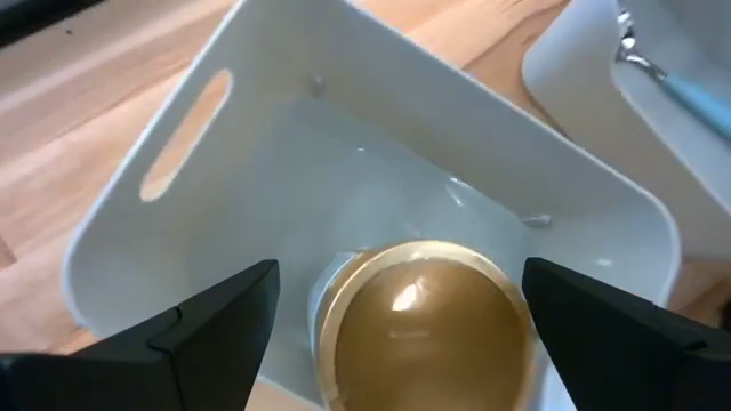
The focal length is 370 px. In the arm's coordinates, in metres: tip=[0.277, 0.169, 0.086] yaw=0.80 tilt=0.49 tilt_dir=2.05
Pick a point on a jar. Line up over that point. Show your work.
Jar: pixel (426, 323)
Going straight down, the gripper lands at: (402, 273)
Gap right in the picture ≈ 0.003 m
Gap up in the picture ≈ -0.012 m
Picture right, in the arm's axes = (cos(yaw), sin(yaw)) = (cos(0.80), sin(0.80)) = (0.697, 0.717)
Picture up, in the arm's axes = (-sin(yaw), cos(yaw)) = (-0.717, 0.697)
Move = gap right * picture right + gap up * picture up = 0.003 * (0.697, 0.717) + (-0.012) * (-0.717, 0.697) = (0.011, -0.006) m
New position = tip + move = (0.277, 0.169) + (0.011, -0.006) = (0.288, 0.163) m
Distance to move = sqrt(0.011^2 + (-0.006)^2) = 0.013 m
Lined up before moving (within 0.02 m)? 0.013 < 0.02, so yes
